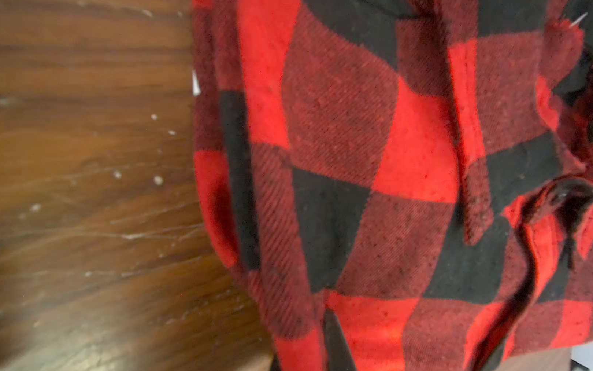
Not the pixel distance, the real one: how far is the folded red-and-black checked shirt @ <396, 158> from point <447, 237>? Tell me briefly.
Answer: The folded red-and-black checked shirt @ <396, 158> and point <447, 237> sit about 41 mm from each other.
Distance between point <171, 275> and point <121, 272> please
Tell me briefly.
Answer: Measured in 3D, the distance from point <171, 275> to point <121, 272> is 15 mm.
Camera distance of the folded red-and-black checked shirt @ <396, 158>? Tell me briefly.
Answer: The depth of the folded red-and-black checked shirt @ <396, 158> is 93 mm.
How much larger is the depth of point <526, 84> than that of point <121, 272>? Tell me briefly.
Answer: The camera's distance to point <526, 84> is greater than its distance to point <121, 272> by 29 mm.
